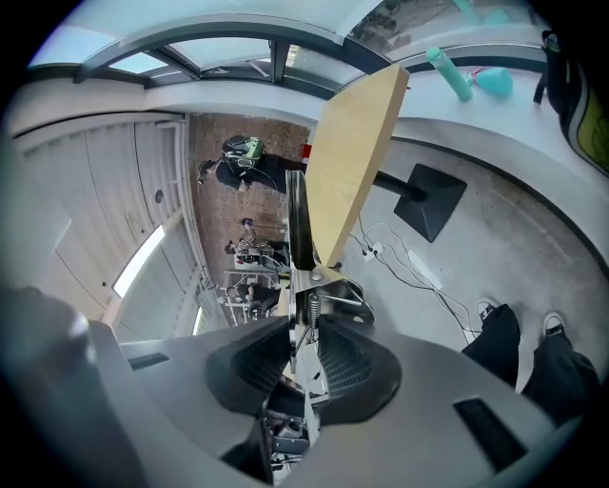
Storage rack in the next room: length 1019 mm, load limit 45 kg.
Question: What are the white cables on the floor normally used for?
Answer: Carrying electrical power

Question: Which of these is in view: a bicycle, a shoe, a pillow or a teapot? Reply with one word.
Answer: Shoe

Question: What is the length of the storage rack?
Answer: The storage rack is 1019 mm long.

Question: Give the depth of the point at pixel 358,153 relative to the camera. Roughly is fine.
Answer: It's 0.3 metres away.

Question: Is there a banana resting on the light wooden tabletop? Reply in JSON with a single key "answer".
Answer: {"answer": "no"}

